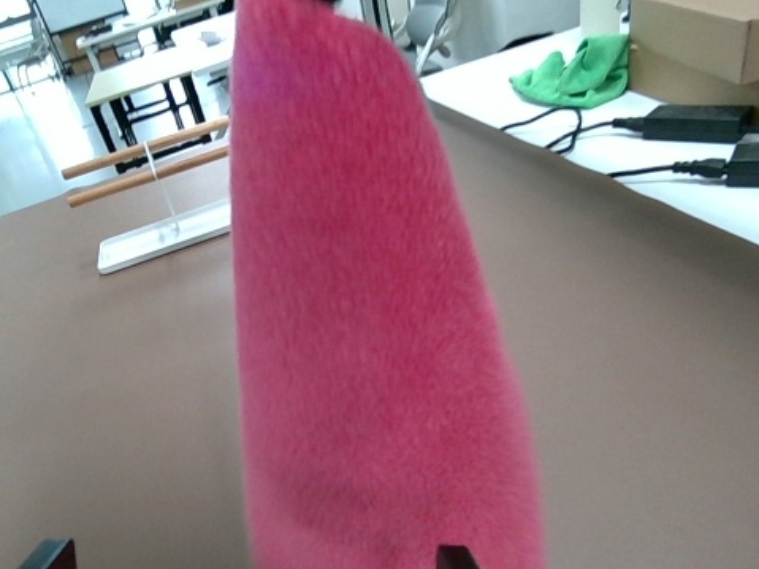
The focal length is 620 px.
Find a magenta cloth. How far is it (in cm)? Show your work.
Pixel: (389, 442)
Opposite edges: (238, 345), (497, 326)
Apparent span = sqrt((497 - 238)^2 + (345 - 326)^2) = 260 px
Physical span: about 8.1 cm
Distance = focal length * physical span / apparent span = 620 * 8.1 / 260 = 19.3 cm
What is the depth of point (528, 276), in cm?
58.2
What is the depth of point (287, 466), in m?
0.205
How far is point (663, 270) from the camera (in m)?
0.537
